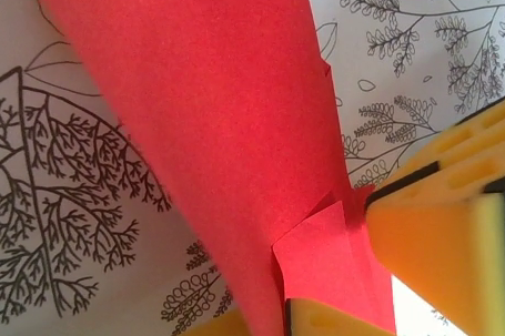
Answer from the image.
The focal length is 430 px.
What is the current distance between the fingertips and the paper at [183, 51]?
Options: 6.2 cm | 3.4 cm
6.2 cm
